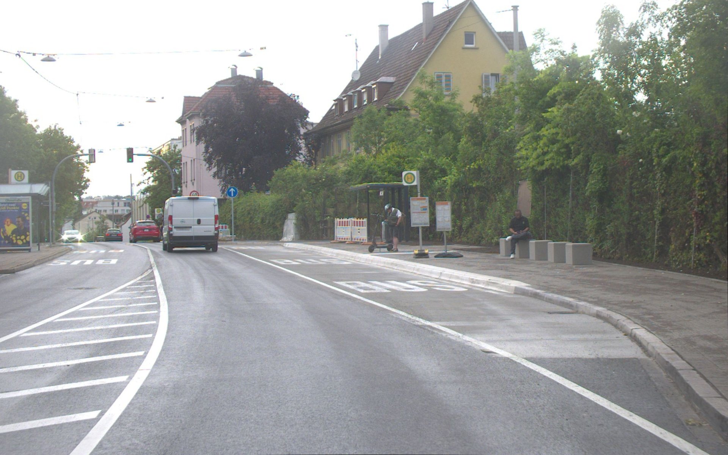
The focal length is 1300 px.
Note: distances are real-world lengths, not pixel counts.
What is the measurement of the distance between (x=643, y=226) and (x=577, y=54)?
565 cm

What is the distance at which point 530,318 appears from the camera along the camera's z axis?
61.2 feet

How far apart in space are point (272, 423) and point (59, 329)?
27.5 ft

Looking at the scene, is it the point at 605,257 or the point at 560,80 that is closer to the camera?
the point at 605,257

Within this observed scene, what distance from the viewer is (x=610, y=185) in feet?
110

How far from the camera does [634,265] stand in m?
29.9

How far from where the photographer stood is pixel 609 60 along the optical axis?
31841 millimetres

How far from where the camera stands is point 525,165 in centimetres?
4292

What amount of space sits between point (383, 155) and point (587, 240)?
113 feet

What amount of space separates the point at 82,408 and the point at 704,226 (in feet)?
63.1

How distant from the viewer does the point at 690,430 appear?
28.8ft

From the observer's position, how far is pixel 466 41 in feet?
252

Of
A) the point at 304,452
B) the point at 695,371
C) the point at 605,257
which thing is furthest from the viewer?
the point at 605,257

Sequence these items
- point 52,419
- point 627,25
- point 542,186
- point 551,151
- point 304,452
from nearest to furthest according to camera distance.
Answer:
point 304,452
point 52,419
point 627,25
point 551,151
point 542,186

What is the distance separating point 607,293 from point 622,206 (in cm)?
1255

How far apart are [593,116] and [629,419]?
25.1 m

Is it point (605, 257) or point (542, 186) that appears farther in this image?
point (542, 186)

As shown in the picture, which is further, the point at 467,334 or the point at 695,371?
the point at 467,334

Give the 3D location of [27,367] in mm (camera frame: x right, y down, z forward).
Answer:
(-3274, 1408, 12745)

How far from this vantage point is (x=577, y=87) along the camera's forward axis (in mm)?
34101

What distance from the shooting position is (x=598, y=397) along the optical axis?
10.5m

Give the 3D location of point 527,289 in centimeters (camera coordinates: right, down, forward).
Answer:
(306, 121, 2395)

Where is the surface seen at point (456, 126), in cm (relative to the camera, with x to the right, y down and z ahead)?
(424, -430, 5808)
